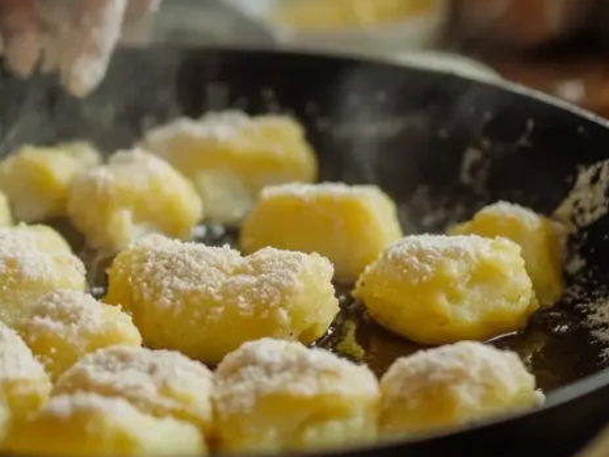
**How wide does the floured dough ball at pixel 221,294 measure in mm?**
roughly 31 millimeters

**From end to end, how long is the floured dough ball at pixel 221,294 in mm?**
Roughly 63 millimeters at its longest.

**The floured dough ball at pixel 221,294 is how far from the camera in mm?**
Close to 634 millimeters.

